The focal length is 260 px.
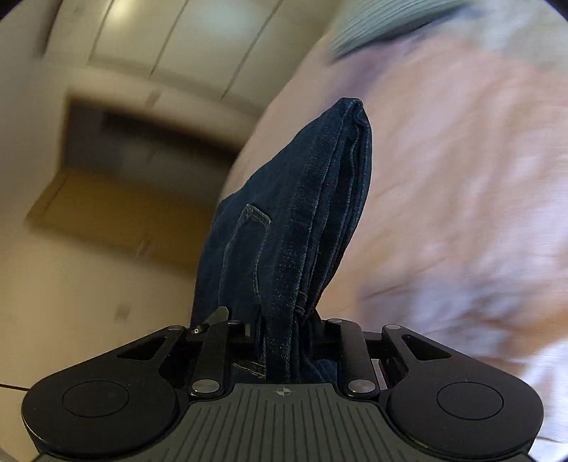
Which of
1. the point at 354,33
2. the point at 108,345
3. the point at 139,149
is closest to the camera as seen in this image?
the point at 354,33

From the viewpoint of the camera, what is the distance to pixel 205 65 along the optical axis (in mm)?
1577

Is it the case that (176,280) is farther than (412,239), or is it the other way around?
(176,280)

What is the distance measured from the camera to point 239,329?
0.096 meters

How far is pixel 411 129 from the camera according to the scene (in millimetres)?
450

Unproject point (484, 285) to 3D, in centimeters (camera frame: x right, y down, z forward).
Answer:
(26.0, 5.0, 27.2)

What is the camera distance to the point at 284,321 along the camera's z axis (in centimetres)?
9.9

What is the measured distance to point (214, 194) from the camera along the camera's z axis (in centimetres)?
346.6

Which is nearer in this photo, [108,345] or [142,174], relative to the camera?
[108,345]

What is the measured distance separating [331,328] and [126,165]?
3.572 meters

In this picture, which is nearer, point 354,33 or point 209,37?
point 354,33

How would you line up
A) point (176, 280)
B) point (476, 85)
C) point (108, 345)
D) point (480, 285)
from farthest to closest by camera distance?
point (176, 280) → point (108, 345) → point (476, 85) → point (480, 285)

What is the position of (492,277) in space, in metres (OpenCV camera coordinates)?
(0.267, 0.040, 0.264)

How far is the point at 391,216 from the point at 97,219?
209.8 centimetres

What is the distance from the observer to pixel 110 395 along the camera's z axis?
4.5cm

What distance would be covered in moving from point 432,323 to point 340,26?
27.82 inches

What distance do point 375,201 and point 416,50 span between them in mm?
403

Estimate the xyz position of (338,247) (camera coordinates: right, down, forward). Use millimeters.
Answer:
(23, 1, 110)

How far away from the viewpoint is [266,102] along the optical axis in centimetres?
187.2

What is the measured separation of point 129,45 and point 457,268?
2.295m

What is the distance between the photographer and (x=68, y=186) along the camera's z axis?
167.0 centimetres

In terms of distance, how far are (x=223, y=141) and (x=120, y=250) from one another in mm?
1202

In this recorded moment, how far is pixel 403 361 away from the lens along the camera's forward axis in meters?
0.065
